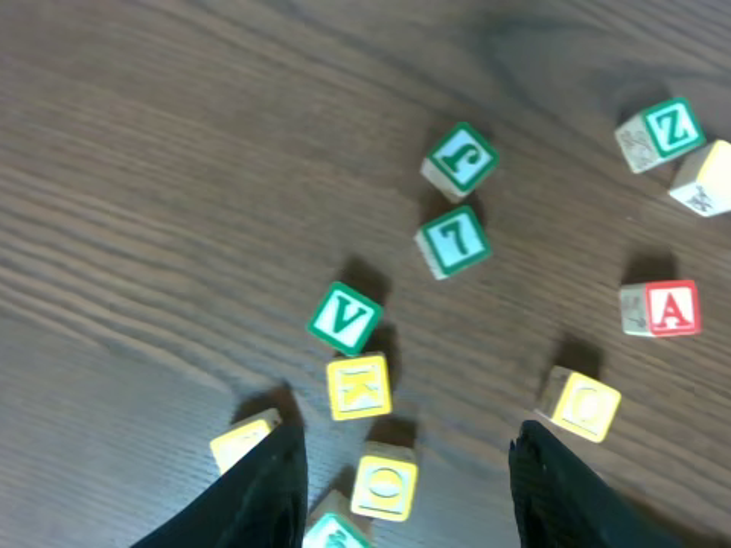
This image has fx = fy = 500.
Suppose the picture were reflected as in a mirror. Where would the yellow block located at column 587, row 408 sit relative to the gripper, right or left? Answer: left
In the camera view, does sliding the yellow block located at column 587, row 408 toward the yellow-edged block located at column 360, row 393 mean moving it left or right? Answer: left
